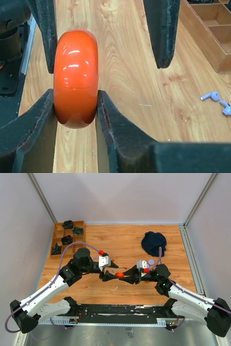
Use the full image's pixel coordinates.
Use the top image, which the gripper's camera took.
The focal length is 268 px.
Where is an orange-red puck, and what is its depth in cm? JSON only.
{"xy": [75, 78], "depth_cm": 11.3}
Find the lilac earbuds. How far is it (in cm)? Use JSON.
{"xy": [227, 110], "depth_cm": 44.4}
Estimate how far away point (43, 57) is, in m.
0.530
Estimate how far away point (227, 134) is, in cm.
42.3
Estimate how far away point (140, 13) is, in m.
0.669
